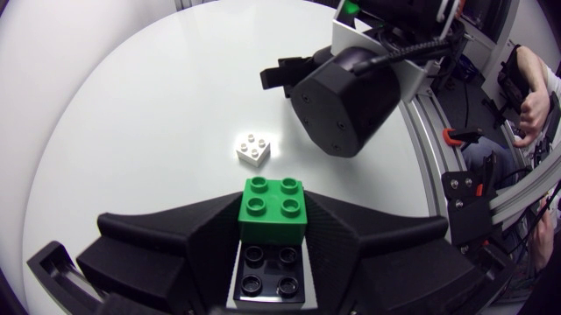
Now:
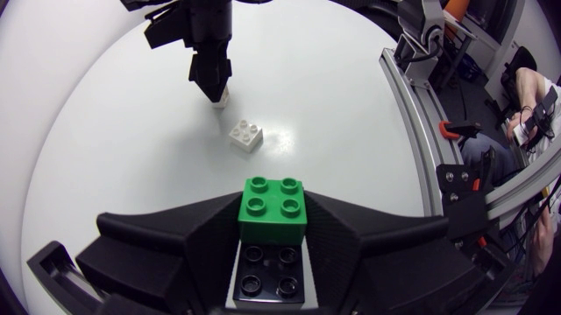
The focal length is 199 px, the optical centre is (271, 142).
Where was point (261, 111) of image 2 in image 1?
[268, 124]
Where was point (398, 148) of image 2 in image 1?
[403, 156]
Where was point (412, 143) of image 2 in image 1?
[417, 151]
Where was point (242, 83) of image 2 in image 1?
[247, 94]
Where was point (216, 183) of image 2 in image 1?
hidden
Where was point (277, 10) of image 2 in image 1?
[279, 19]
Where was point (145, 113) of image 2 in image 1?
[150, 124]
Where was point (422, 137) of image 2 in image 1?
[427, 146]
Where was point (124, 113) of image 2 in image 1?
[128, 123]
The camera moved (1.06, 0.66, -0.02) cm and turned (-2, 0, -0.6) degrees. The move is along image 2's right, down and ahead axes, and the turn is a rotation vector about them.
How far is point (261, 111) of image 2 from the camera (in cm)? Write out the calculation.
Match in image 1: (268, 124)
Lens distortion: small
Corrected for the turn = (268, 124) rotated by (2, 0, 0.6) degrees = (268, 117)
Shift in x = 268 − 261 = 7 px, too small to triangulate
Estimated depth ≈ 29.0 cm
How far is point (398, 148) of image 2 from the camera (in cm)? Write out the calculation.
Match in image 1: (403, 156)
Lens distortion: too large to triangulate
Estimated depth ≈ 25.3 cm
